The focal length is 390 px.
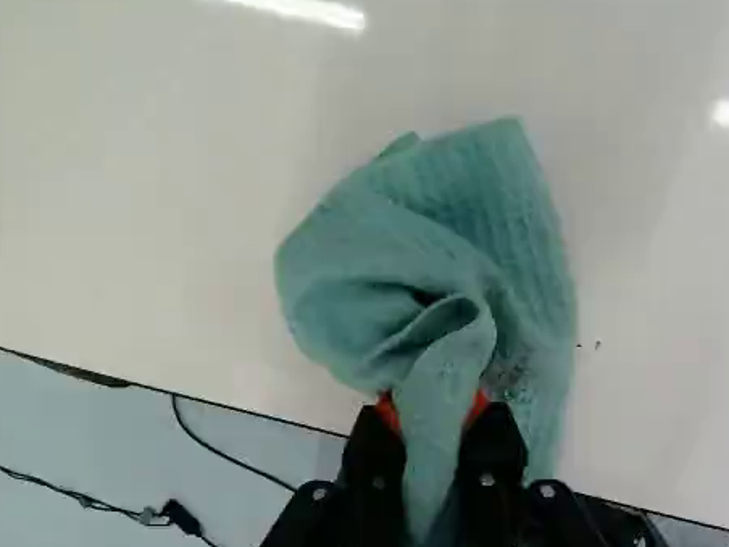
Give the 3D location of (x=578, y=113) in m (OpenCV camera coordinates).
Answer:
(0.095, -0.071, 0.168)

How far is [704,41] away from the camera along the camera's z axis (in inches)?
6.08

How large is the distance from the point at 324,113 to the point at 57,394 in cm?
146.8

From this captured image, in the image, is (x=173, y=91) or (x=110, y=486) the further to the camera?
(x=110, y=486)

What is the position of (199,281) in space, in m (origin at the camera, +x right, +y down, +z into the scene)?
(-0.081, 0.005, 0.209)

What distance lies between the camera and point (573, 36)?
168 millimetres

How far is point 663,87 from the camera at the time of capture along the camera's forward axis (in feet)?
0.521

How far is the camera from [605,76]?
0.165 meters

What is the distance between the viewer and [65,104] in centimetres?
23.0

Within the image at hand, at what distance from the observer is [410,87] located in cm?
18.4

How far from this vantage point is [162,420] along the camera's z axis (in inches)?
46.39

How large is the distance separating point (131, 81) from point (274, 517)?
121.2 centimetres

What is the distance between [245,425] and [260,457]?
0.341 ft

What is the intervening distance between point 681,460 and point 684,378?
0.141ft

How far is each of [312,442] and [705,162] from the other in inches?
42.91

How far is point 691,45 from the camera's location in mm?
156

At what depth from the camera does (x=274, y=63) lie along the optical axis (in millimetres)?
198

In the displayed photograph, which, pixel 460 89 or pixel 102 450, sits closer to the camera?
pixel 460 89

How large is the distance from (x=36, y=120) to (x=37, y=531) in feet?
5.704

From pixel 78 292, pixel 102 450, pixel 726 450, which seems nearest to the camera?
pixel 726 450

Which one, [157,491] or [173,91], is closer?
[173,91]

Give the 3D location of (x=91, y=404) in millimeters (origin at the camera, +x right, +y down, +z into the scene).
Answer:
(-805, 395, 1240)

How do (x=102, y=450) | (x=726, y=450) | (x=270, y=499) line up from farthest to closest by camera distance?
(x=102, y=450) → (x=270, y=499) → (x=726, y=450)
